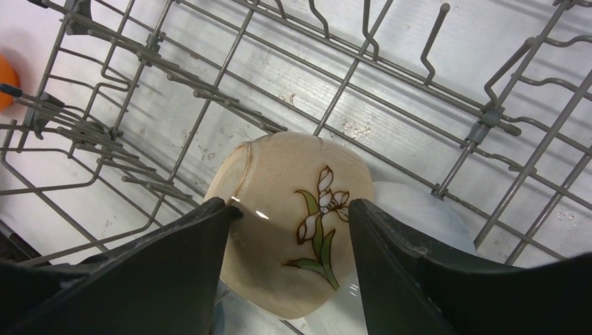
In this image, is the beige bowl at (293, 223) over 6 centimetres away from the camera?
Yes.
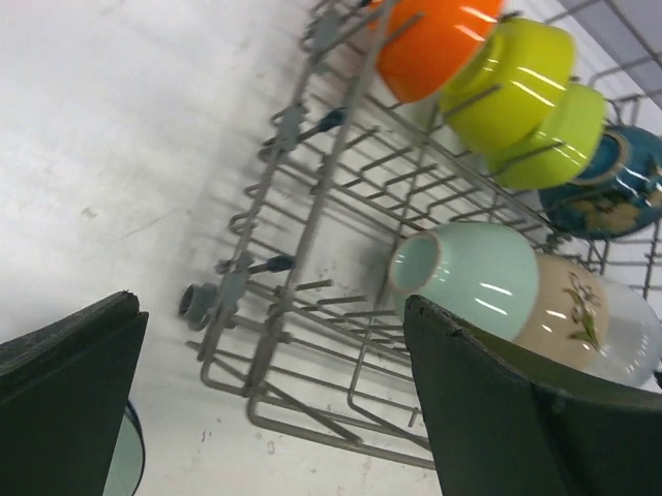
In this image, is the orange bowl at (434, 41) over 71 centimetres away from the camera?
No.
